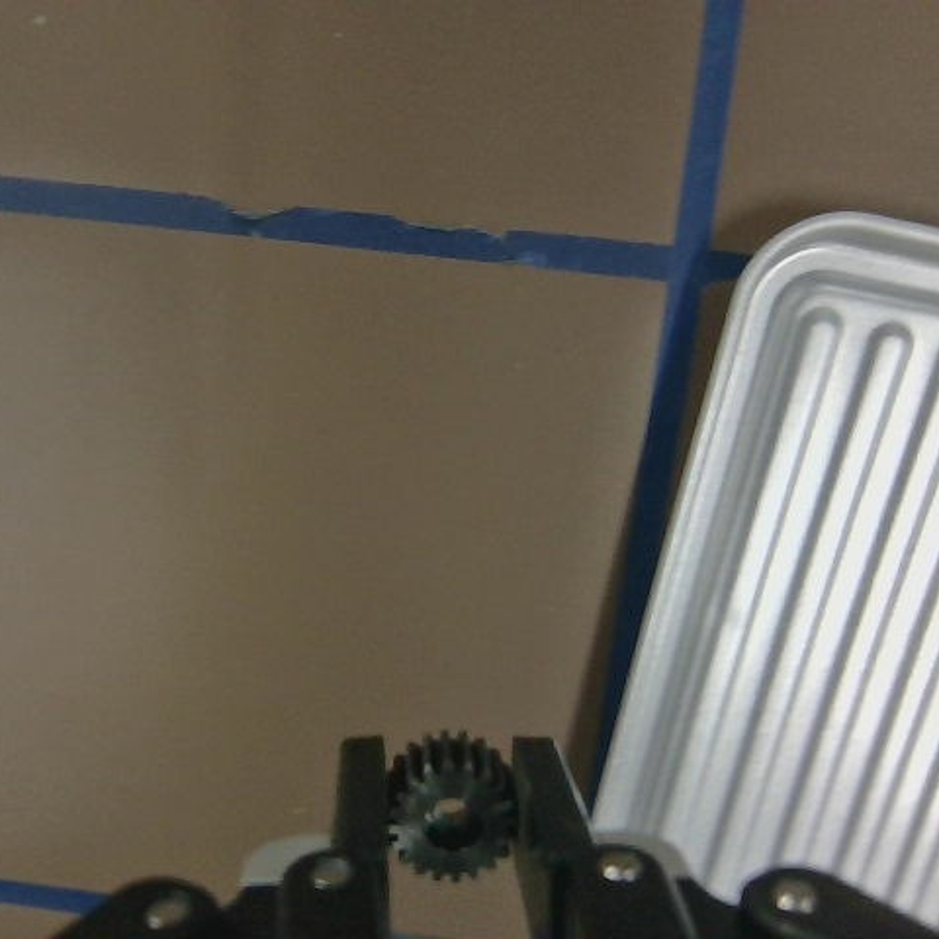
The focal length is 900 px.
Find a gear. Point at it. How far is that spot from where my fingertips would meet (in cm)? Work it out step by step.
Where the fingertips would meet: at (450, 803), depth ≈ 16.0 cm
Gear: at (448, 787), depth ≈ 14.2 cm
Ahead = object depth - fingertip depth = 14.2 - 16.0 = -1.8 cm
Right of the fingertips ≈ -0.1 cm
Down from the fingertips ≈ -0.9 cm
Straight-line distance = √(ahead² + right² + down²) = √((-1.8)² + (-0.1)² + (-0.9)²) = 2.0 cm
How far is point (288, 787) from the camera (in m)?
0.303
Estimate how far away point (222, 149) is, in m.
0.255
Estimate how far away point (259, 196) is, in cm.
25.8
